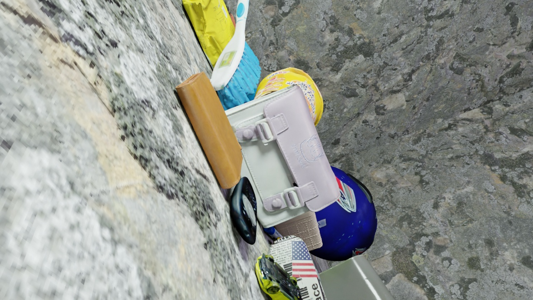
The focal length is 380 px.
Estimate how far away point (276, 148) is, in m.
0.57
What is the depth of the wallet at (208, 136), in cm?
47.6
